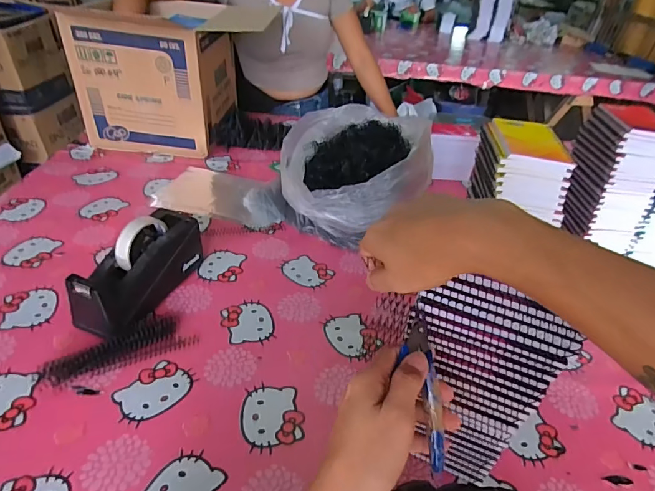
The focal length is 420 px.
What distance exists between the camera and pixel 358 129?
0.885 m

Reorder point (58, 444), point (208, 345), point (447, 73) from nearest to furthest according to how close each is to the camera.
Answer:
point (58, 444) < point (208, 345) < point (447, 73)

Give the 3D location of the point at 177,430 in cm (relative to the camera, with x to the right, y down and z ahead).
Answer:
(-17.4, 21.7, 50.1)

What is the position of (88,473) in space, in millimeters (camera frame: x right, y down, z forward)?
(-252, 241, 459)

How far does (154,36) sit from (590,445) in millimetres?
1062

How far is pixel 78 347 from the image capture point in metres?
0.597

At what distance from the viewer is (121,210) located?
0.875 metres

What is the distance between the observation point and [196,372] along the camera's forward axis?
22.28 inches

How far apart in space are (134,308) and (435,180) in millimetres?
754

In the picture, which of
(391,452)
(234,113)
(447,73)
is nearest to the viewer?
(391,452)

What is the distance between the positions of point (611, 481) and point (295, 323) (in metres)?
0.449

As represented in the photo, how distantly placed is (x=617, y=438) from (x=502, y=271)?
0.454m

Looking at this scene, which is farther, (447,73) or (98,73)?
(447,73)

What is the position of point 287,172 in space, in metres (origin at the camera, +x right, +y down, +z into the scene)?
(-0.075, -0.140, 0.806)

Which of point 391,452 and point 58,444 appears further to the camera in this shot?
point 58,444

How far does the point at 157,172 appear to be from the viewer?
1003 mm

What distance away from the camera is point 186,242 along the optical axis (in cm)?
68.6

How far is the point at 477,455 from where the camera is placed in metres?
0.445

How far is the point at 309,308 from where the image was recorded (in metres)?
0.673

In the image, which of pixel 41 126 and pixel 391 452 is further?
pixel 41 126

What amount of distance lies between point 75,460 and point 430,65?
7.256ft

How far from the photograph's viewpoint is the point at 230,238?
0.810 m

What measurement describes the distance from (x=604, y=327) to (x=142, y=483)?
0.466m
